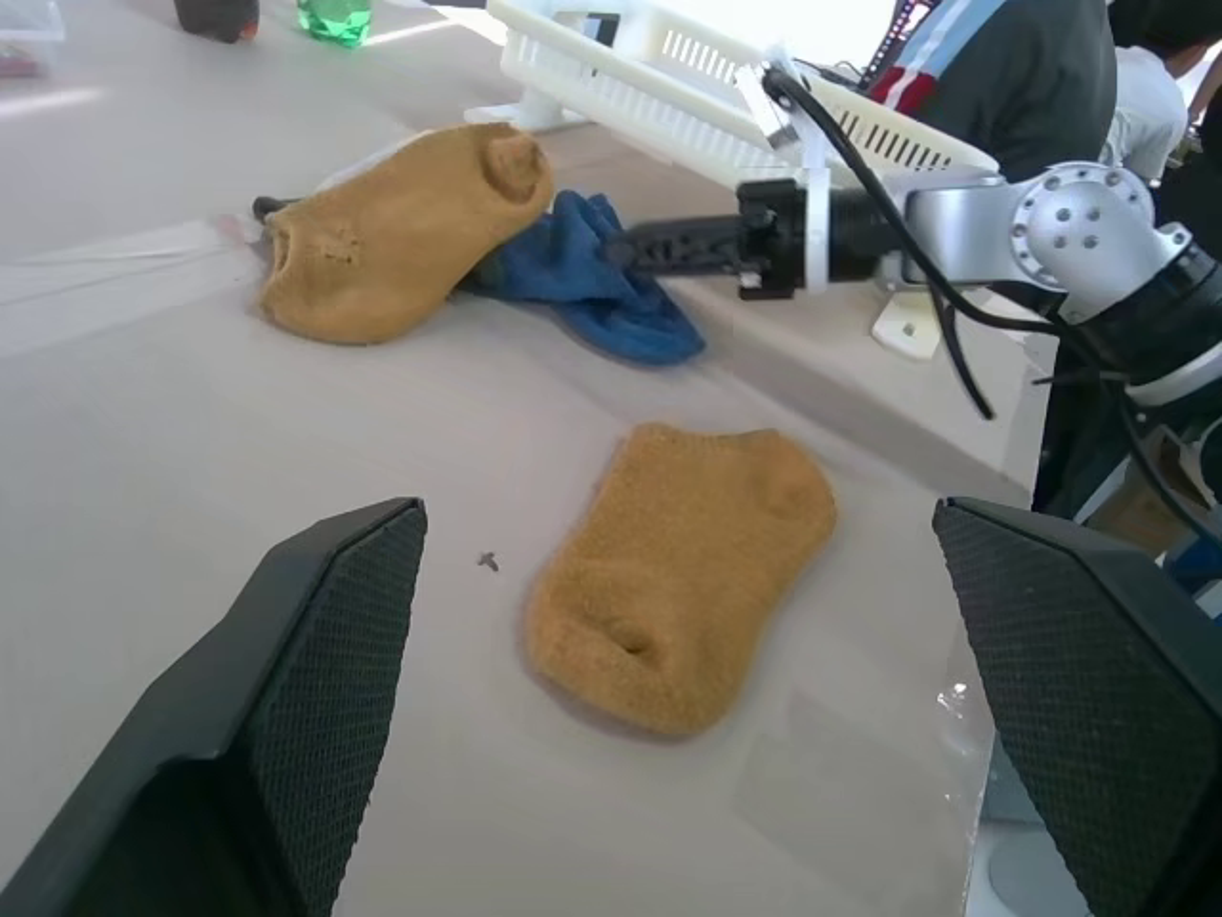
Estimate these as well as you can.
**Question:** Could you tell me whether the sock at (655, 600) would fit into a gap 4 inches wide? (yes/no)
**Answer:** yes

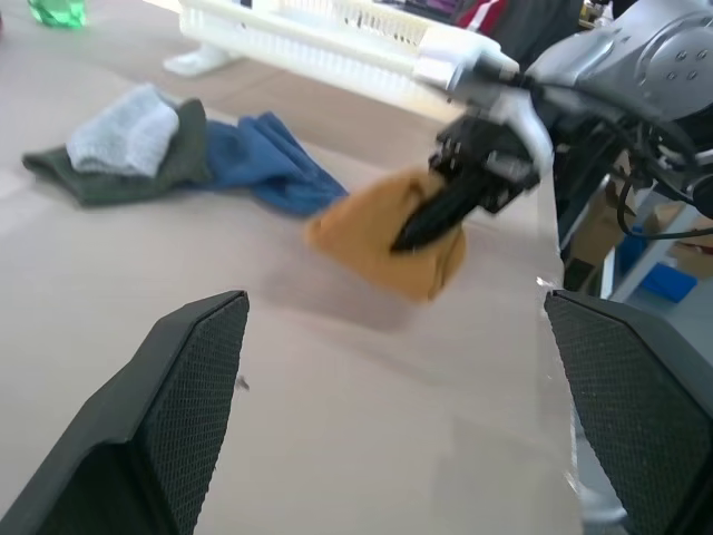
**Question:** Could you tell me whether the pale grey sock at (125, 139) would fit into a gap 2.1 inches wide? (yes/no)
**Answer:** no

